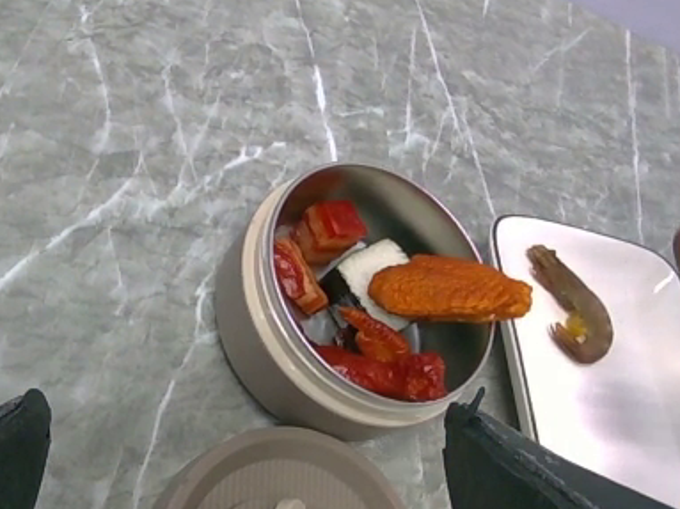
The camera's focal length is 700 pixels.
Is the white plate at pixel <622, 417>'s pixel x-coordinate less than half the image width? no
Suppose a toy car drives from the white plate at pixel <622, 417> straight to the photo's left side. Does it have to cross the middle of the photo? yes
